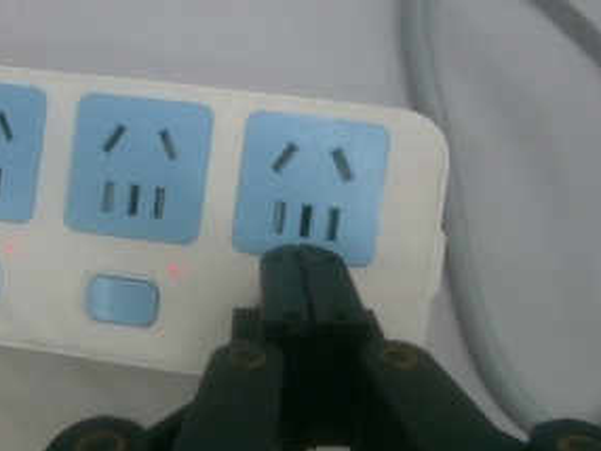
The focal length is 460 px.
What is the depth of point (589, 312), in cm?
13.4
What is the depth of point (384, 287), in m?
0.109
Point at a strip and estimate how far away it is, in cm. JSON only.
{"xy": [399, 306], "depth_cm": 10.9}
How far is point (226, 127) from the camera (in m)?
0.110
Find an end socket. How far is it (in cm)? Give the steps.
Position in the image: (313, 184)
Edge pixels: (238, 179), (383, 197)
Span in the image = √((383 − 238)² + (197 − 179)²) = 146 px
True span ≈ 3.5 cm
Depth = focal length × true span ÷ span in the image = 460 × 3.5 ÷ 146 = 11.0 cm
